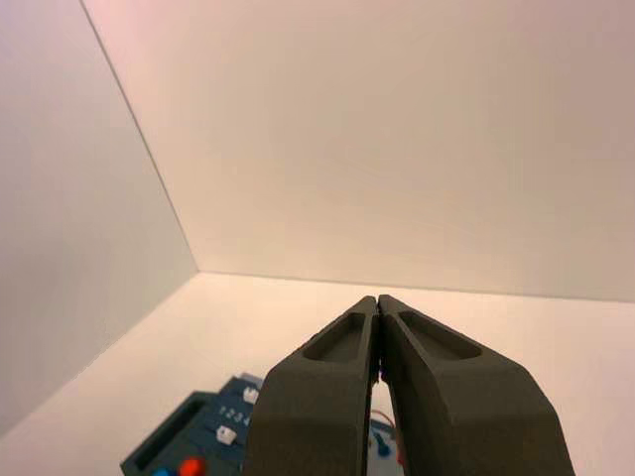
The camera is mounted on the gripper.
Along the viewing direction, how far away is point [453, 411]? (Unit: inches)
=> Roughly 2.7 in
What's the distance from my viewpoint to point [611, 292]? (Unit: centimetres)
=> Roughly 59.3 cm
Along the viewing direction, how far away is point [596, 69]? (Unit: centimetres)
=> Roughly 46.9 cm
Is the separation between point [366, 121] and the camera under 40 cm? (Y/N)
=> N
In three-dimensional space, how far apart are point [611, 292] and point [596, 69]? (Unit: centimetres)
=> Roughly 32.5 cm
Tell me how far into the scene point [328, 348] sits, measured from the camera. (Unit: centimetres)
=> Roughly 9.6 cm
